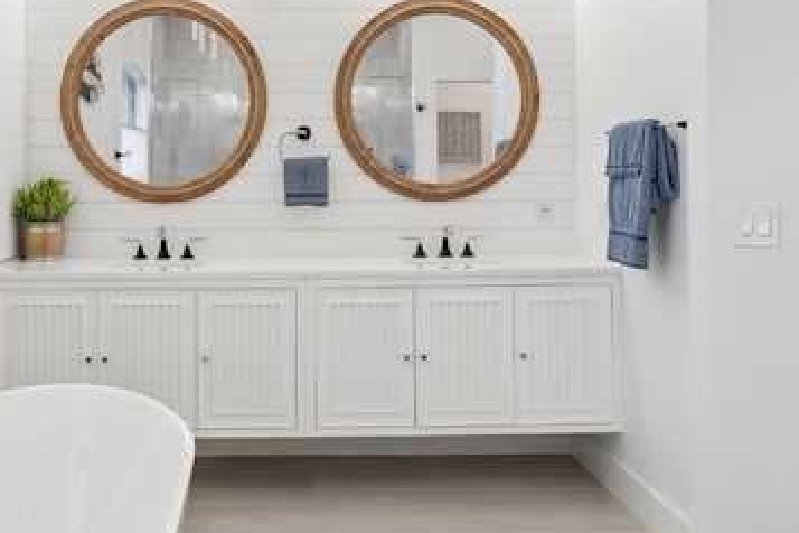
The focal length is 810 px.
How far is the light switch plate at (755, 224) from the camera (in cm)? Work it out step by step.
Edge pixels: (735, 224), (779, 224)
Physical size ≈ 13.6 cm
Apparent size = 779 - 735 = 44 px
Depth = focal length * physical size / apparent size = 810 * 13.6 / 44 = 250.4 cm
